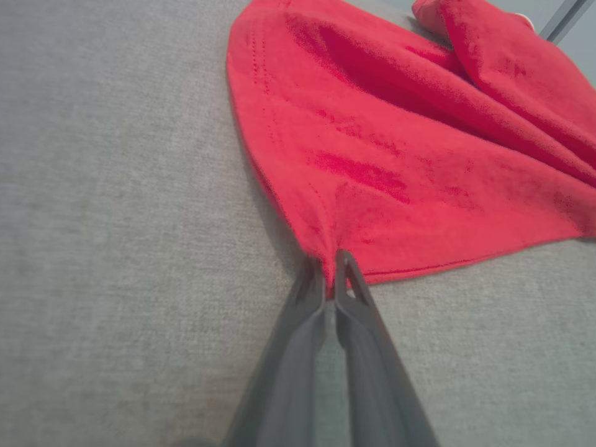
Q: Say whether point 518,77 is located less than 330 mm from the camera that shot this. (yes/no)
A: Yes
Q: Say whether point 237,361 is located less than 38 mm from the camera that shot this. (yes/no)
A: No
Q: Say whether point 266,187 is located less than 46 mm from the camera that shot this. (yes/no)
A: No
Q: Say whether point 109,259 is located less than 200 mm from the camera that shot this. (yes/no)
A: Yes
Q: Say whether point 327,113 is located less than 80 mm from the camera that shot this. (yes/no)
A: No
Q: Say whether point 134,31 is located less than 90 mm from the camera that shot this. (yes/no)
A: No
